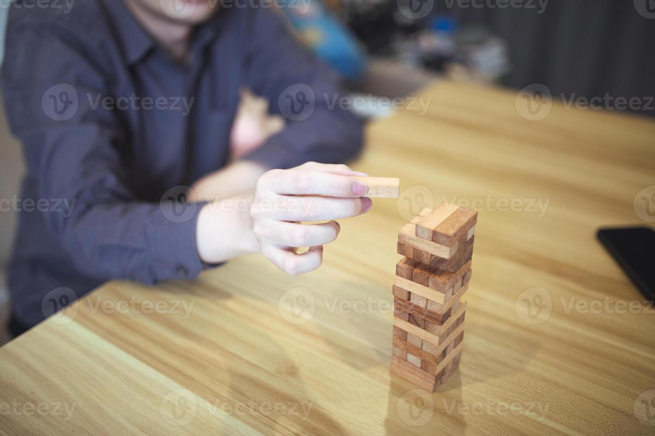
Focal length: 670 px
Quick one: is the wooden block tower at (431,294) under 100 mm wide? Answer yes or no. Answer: yes
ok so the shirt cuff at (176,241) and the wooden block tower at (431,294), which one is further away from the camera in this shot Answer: the shirt cuff
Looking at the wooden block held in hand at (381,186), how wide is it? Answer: around 16 mm
